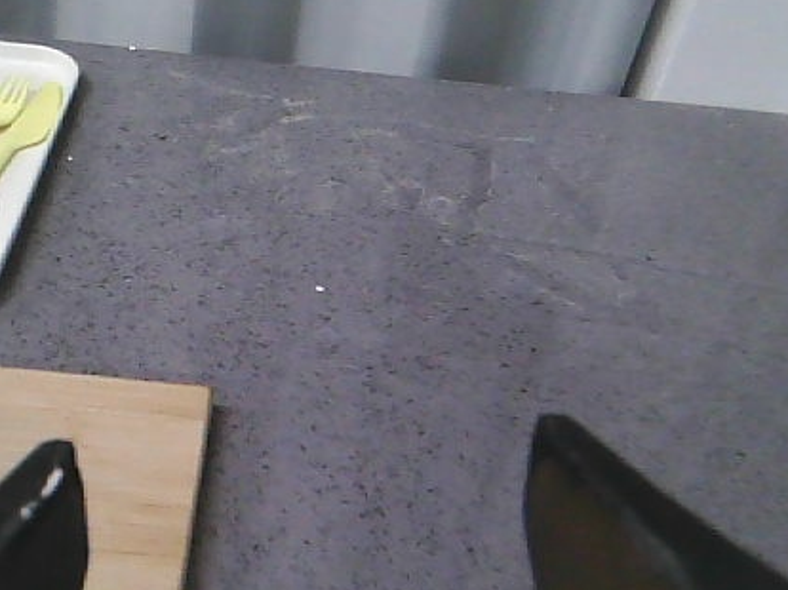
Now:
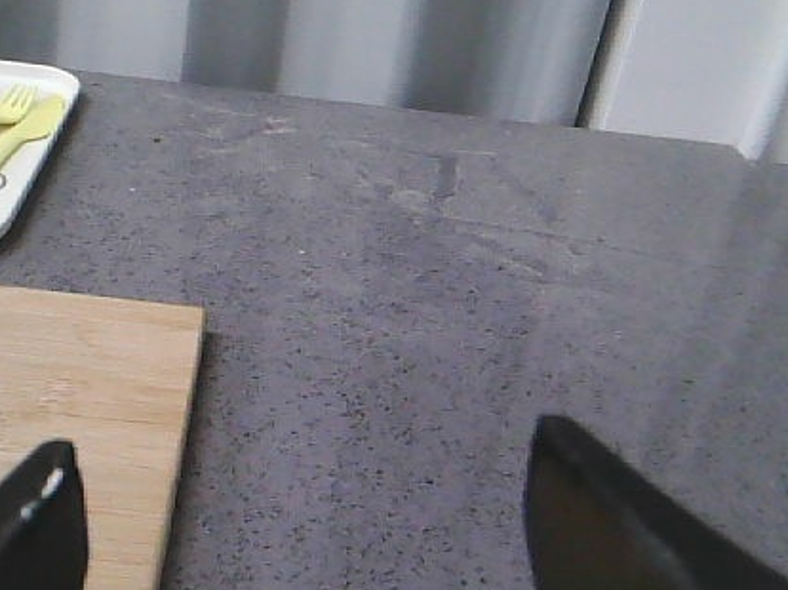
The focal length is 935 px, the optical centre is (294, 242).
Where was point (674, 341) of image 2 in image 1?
[727, 398]
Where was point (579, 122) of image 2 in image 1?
[630, 86]
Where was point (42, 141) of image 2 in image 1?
[38, 148]
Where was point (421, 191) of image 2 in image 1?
[452, 196]
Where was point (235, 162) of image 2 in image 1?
[247, 165]
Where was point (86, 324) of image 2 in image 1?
[80, 416]
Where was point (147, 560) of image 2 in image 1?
out of view
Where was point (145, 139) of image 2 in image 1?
[150, 137]
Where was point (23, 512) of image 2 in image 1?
on the gripper
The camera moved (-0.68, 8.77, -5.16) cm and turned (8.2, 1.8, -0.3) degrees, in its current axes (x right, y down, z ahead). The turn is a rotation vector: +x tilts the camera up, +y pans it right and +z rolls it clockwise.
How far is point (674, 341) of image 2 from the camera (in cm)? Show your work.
In image 1: (727, 398)
Lens distortion: small
Corrected for the turn = (727, 398) rotated by (-8.2, -1.8, 0.3) degrees = (705, 539)
Shift in y = 539 - 341 = 198 px
Pixels from centre = 539 - 242 = 297 px
Depth = (focal length * move down - pixels from centre * move ahead) / shift = (935 * 8.77 - 297 * (-5.16)) / 198 = (8199.95 - (-1532.52)) / 198 = 9732.47 / 198 = 49.2 cm
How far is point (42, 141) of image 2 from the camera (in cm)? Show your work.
In image 1: (38, 148)
Lens distortion: small
Corrected for the turn = (38, 148) rotated by (-8.2, -1.8, 0.3) degrees = (7, 280)
Shift in y = 280 - 141 = 139 px
Pixels from centre = 280 - 242 = 38 px
Depth = (focal length * move down - pixels from centre * move ahead) / shift = (935 * 8.77 - 38 * (-5.16)) / 139 = (8199.95 - (-196.08)) / 139 = 8396.03 / 139 = 60.4 cm
